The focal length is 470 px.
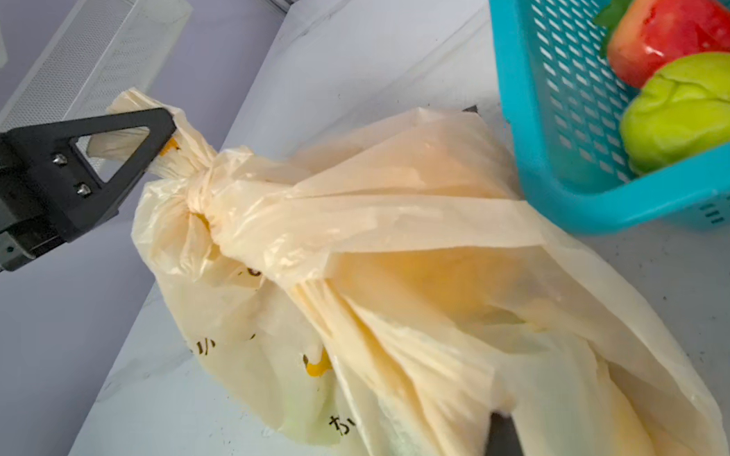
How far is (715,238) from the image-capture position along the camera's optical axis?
197 mm

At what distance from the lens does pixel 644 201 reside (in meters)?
0.129

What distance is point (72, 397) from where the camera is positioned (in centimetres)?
77.4

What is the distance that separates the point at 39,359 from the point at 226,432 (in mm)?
414

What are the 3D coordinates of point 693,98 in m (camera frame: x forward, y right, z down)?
(0.164, 0.136, -0.049)

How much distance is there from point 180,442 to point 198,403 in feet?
0.109

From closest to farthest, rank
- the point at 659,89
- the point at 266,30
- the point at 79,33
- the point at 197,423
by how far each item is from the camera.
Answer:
the point at 659,89
the point at 197,423
the point at 79,33
the point at 266,30

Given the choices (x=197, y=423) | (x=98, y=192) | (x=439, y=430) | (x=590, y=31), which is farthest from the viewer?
(x=197, y=423)

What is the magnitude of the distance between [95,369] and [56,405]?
53 millimetres

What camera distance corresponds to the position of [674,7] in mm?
201

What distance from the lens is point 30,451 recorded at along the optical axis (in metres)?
0.760

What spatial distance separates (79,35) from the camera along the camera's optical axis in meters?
0.697

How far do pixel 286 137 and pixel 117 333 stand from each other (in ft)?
1.249

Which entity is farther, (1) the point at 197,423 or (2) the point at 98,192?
(1) the point at 197,423

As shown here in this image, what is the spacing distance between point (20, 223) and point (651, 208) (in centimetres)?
32.7

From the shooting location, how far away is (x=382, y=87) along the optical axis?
1.614 feet

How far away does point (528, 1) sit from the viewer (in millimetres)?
219

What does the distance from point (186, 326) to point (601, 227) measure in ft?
0.721

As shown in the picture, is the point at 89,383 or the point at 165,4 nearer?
the point at 165,4

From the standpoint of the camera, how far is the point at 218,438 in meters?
0.469

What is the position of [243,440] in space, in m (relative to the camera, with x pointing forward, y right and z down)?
(0.438, -0.090, 0.159)

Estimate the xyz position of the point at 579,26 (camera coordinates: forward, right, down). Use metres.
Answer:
(0.244, 0.125, -0.111)

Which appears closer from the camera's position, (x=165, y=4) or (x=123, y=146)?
(x=123, y=146)
